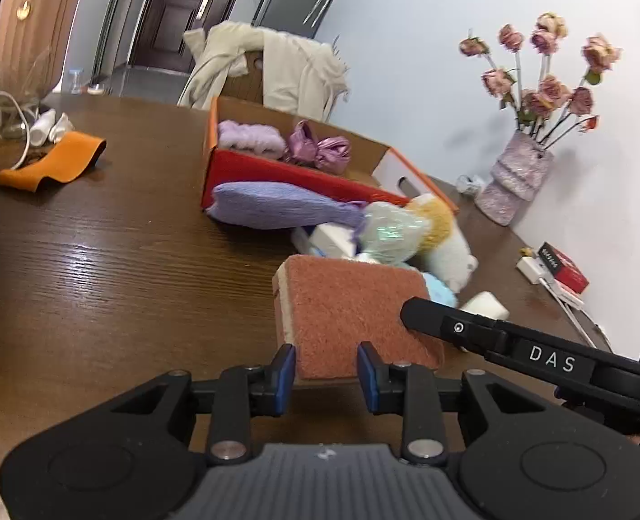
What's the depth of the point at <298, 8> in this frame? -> 88.8 in.
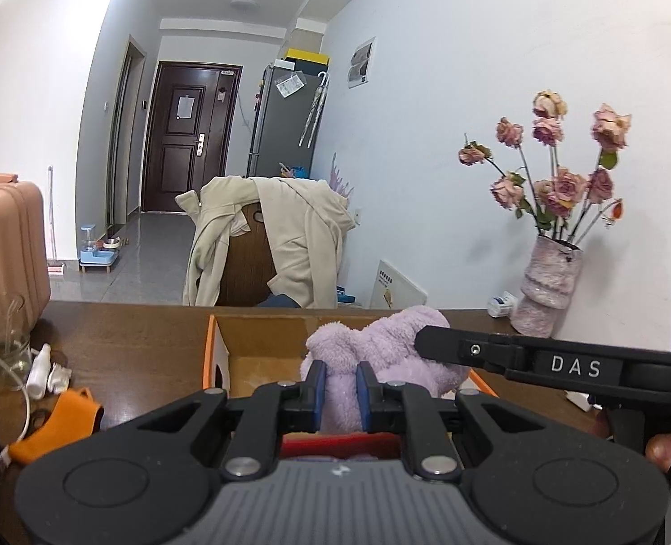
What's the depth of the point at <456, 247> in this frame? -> 43.2 in.
